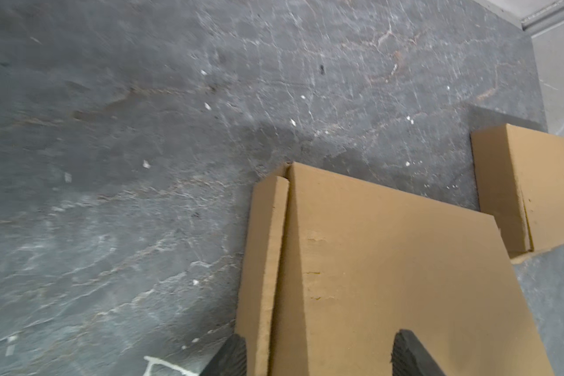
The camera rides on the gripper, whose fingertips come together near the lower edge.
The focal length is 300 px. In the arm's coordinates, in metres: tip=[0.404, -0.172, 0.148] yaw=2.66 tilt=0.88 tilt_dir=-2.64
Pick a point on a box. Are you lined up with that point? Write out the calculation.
Box: at (530, 193)
Going straight down, the gripper lands at: (209, 302)
Error right in the image ≈ 0.403 m
Error up in the image ≈ 0.102 m
Image right, in the arm's axes = (cos(yaw), sin(yaw)) = (cos(2.66), sin(2.66)) = (-0.886, 0.463)
Image up, in the arm's axes = (-sin(yaw), cos(yaw)) = (-0.463, -0.886)
Move = error right × image right + error up × image up = 0.403 × (-0.886, 0.463) + 0.102 × (-0.463, -0.886) = (-0.404, 0.096) m
Target = tip + move = (0.404, -0.172) + (-0.404, 0.096) = (0.000, -0.076) m
Distance to move = √((-0.404)² + 0.096²) = 0.415 m
Lined up (within 0.02 m)? 0.415 ≥ 0.02, so no
